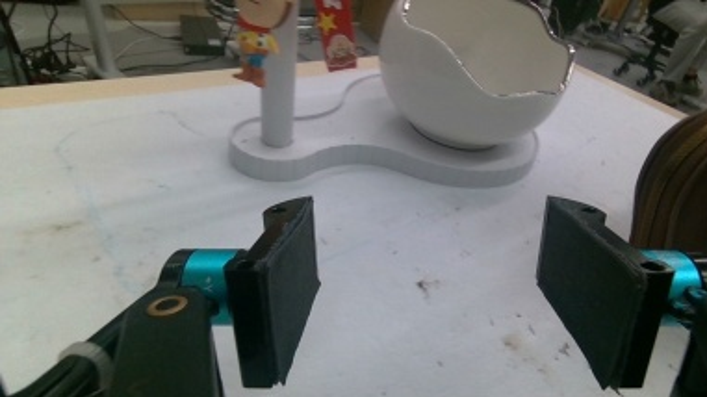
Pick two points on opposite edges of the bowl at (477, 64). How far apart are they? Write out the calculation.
Real size ≈ 13.0 cm
Edge pixels: (383, 74), (570, 74)
Apparent size = 570 - 383 = 187 px
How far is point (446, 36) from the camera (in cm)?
32.2
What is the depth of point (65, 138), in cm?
24.1
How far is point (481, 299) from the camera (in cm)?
20.9
